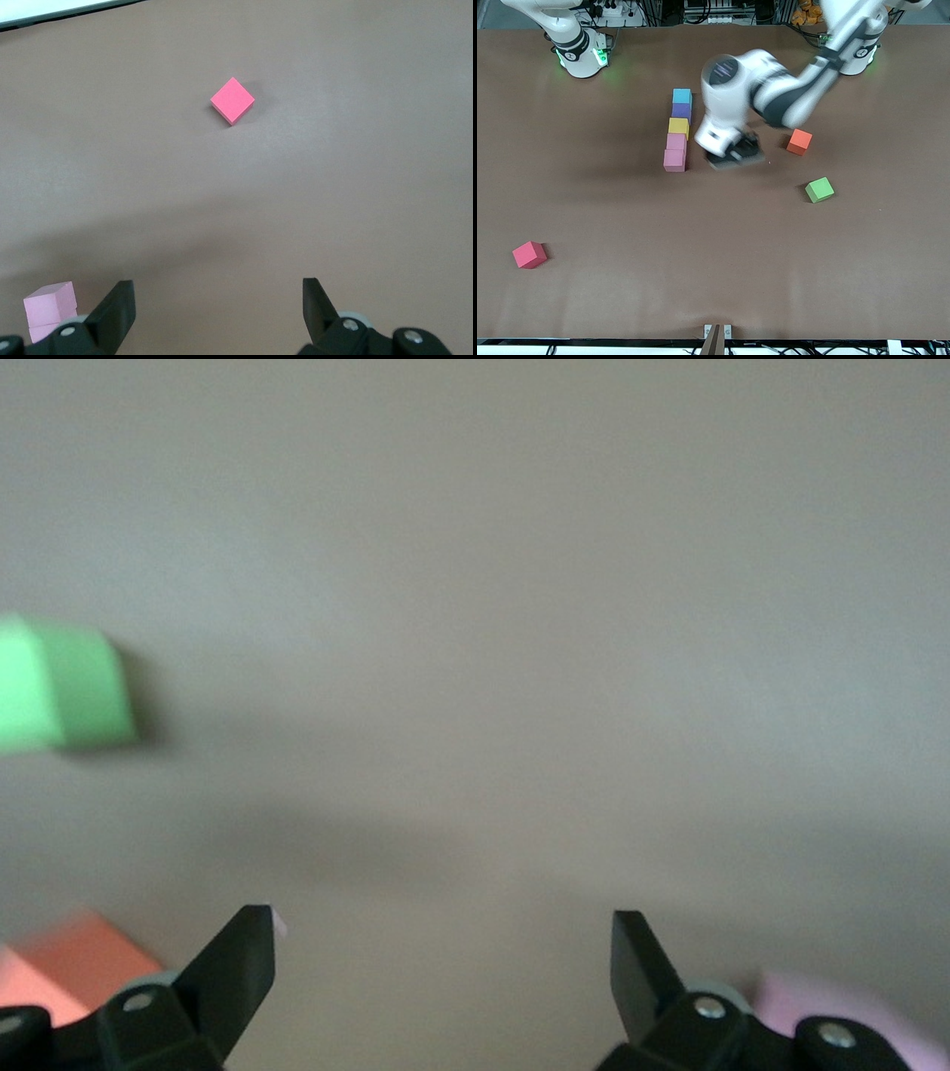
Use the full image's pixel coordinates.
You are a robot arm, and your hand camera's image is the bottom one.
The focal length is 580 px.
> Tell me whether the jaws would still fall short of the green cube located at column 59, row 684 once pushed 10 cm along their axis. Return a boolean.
True
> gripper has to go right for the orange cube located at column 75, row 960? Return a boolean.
False
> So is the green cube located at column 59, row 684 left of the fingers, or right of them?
Looks like left.
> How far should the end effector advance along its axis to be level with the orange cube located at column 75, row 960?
6.2 in along the approach axis.
